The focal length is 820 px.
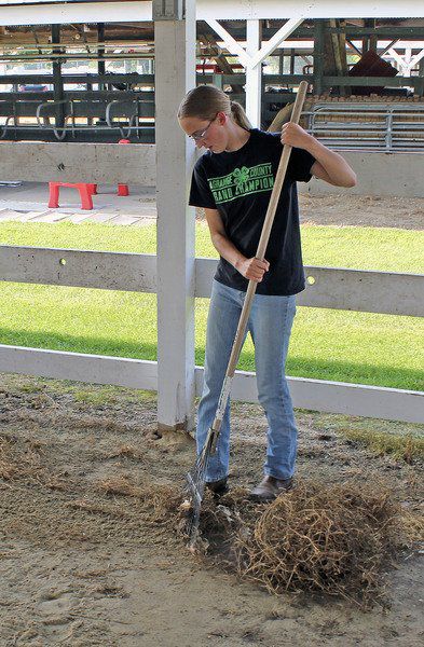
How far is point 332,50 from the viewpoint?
621 inches

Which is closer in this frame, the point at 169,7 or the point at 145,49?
the point at 169,7

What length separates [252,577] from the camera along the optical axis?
2.96 meters

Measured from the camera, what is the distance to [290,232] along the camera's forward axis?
3266 mm

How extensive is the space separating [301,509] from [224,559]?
13.8 inches

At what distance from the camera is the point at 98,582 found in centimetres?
296

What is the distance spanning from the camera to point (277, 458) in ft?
11.5

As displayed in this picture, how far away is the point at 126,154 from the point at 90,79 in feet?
44.1

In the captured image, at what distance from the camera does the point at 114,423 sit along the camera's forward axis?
4.48 meters

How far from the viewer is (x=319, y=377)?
524 cm

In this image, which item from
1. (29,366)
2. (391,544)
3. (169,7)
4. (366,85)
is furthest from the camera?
(366,85)

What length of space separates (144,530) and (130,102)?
1329cm

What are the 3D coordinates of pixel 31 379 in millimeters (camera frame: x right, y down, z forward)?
(-1167, 360, 5309)

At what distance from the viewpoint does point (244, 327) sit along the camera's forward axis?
3.24 meters

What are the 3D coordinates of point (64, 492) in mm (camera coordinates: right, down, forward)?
(-667, 762, 3697)

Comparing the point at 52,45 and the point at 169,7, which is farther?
the point at 52,45

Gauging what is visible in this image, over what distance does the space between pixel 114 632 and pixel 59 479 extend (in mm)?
1240

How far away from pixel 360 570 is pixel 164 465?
1300 millimetres

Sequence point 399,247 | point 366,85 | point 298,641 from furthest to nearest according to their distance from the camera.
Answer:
point 366,85
point 399,247
point 298,641

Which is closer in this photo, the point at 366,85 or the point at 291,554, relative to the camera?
the point at 291,554

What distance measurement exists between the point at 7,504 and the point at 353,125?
9.31m

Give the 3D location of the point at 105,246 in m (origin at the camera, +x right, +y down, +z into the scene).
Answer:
(-1.14, -0.83, 8.78)

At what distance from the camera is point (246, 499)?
3.52m
